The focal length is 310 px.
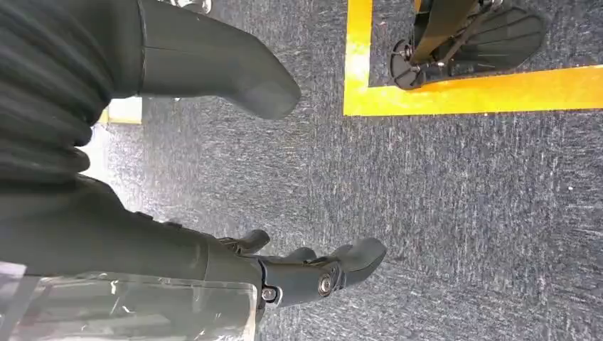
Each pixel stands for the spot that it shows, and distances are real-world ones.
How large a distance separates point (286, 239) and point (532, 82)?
0.61m

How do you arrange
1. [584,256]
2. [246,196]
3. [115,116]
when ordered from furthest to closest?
[115,116]
[246,196]
[584,256]

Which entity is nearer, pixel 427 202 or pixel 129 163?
pixel 427 202

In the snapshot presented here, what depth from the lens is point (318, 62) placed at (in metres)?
0.72

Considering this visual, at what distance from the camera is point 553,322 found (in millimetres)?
464

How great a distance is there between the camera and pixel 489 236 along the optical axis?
51.1cm

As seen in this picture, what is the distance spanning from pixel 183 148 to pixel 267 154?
17.37 inches

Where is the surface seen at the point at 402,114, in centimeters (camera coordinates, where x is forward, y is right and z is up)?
(59.7, 19.6, 11.4)

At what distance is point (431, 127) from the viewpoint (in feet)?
1.85

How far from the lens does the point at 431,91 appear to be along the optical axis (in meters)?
0.56

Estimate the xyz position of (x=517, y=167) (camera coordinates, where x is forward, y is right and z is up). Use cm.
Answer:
(48.1, 34.0, 0.9)

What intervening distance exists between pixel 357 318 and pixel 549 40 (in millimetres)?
619

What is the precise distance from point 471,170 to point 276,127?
47.9 cm

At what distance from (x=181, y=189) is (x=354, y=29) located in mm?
825

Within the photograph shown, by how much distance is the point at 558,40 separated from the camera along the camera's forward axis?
441 millimetres

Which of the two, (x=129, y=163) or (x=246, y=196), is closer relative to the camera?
(x=246, y=196)

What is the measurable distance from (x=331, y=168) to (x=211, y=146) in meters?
0.48

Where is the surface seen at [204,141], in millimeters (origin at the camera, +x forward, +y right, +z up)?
(1033, -327, 105)

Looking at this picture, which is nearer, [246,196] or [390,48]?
[390,48]

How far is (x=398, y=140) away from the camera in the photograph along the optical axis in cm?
60.5

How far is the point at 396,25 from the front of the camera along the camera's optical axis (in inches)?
23.53

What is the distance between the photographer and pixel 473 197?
52.4 centimetres

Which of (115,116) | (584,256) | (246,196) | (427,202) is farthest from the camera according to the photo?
(115,116)
